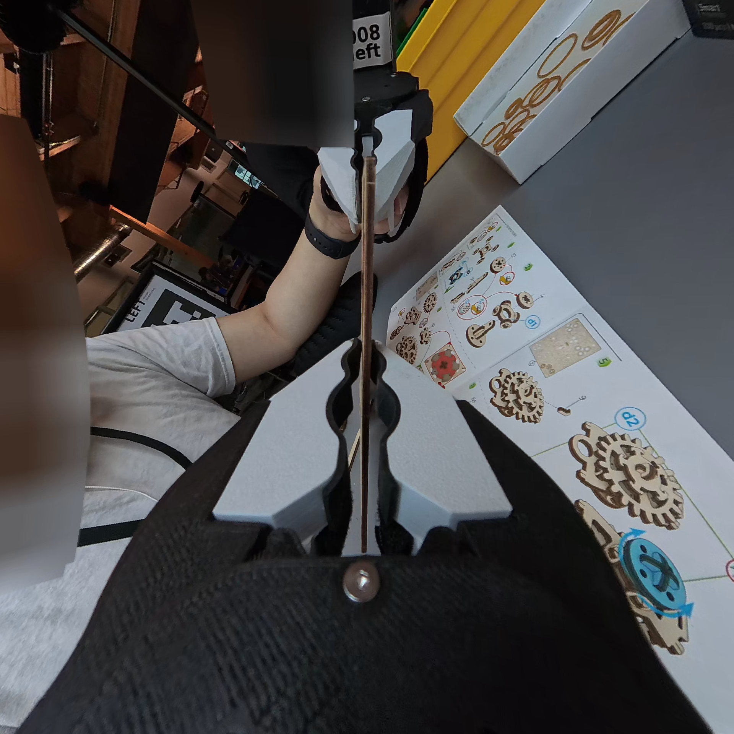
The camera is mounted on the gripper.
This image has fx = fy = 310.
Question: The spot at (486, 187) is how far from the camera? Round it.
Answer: About 12 in from the camera.

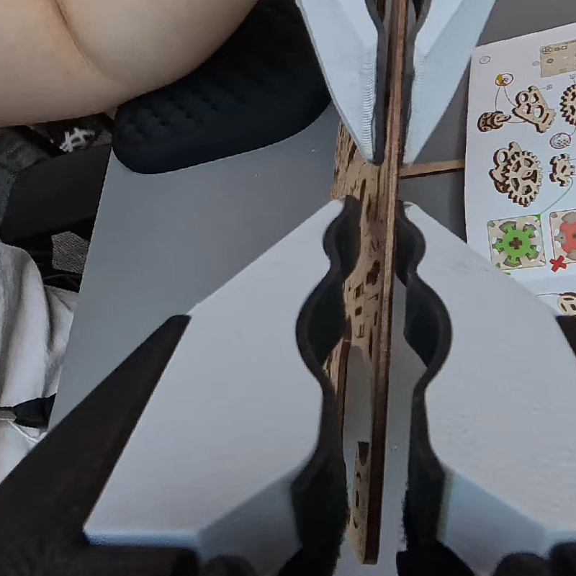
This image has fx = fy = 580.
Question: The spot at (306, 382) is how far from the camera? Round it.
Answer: About 3 in from the camera.

